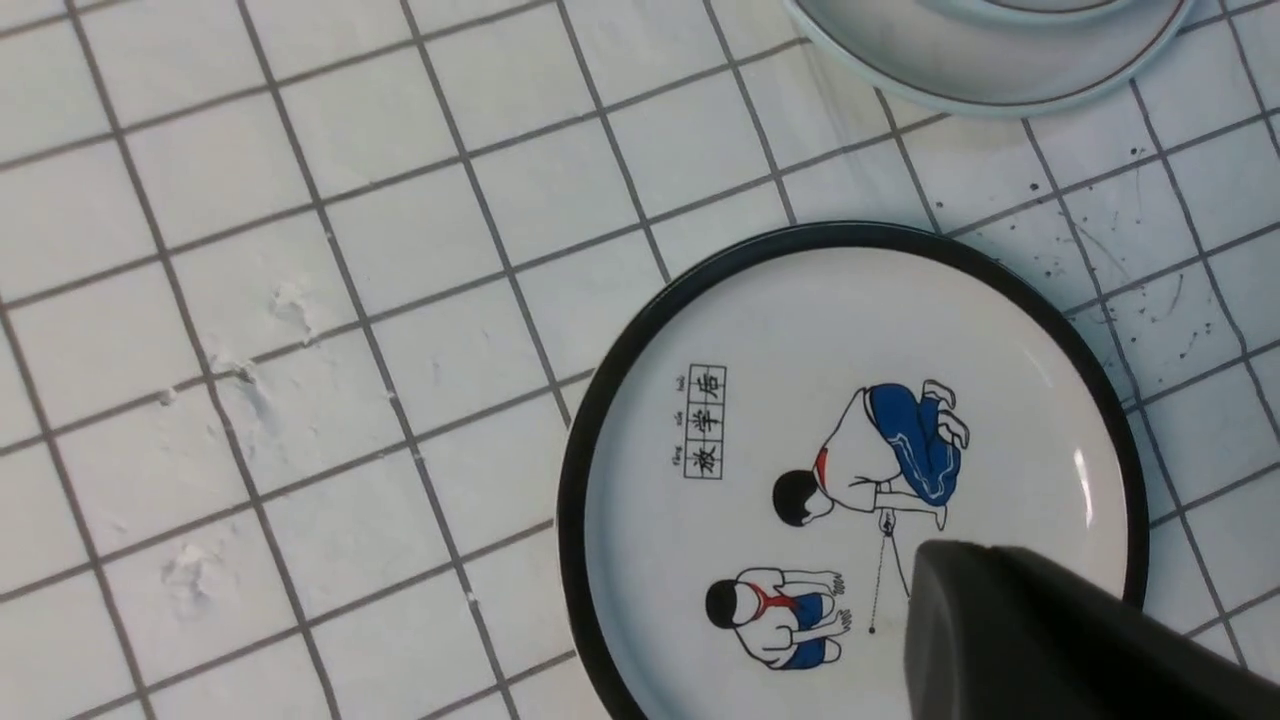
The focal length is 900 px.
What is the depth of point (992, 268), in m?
0.295
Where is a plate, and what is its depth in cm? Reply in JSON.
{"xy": [851, 403], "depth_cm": 29.7}
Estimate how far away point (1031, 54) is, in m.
0.312
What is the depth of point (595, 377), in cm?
27.4
